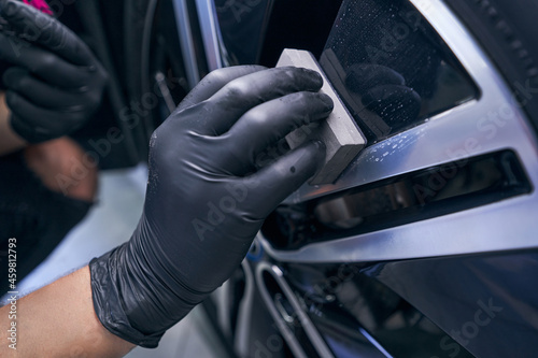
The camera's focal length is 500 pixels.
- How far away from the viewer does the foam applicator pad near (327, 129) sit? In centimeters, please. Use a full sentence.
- Seen from the camera, the foam applicator pad near (327, 129) lies at a depth of 31.9 cm.
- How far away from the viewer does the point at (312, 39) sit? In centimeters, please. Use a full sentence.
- Seen from the camera, the point at (312, 39) lies at a depth of 34.3 cm.
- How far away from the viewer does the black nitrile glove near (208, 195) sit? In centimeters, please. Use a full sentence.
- Seen from the camera, the black nitrile glove near (208, 195) lies at a depth of 32.1 cm.
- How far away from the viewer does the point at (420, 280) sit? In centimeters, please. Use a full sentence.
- Seen from the camera, the point at (420, 280) lies at a depth of 31.0 cm.
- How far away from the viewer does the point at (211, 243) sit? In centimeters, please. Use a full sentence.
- Seen from the camera, the point at (211, 243) lies at a depth of 32.6 cm.
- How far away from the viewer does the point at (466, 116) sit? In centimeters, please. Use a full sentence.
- Seen from the camera, the point at (466, 116) lies at a depth of 27.4 cm.
